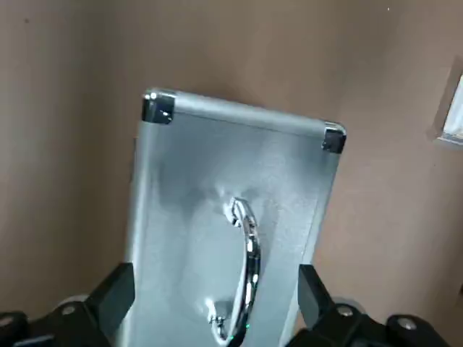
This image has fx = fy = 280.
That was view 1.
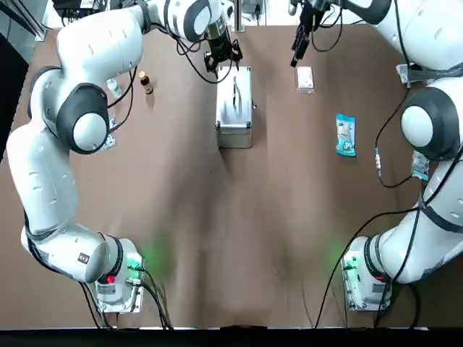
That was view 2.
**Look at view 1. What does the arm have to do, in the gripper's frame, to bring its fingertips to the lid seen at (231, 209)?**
Right 0.7 centimeters / up 2.1 centimeters / forward 5.1 centimeters.

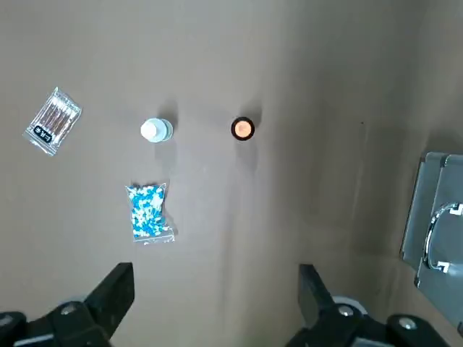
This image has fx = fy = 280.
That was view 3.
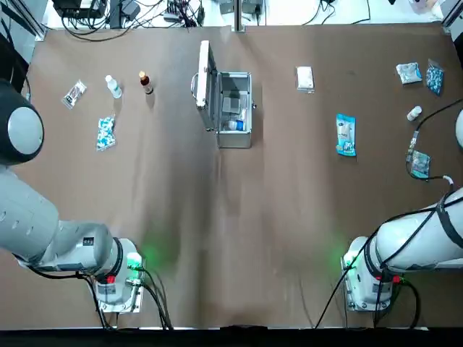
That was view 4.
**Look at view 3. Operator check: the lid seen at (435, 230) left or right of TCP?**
Right.

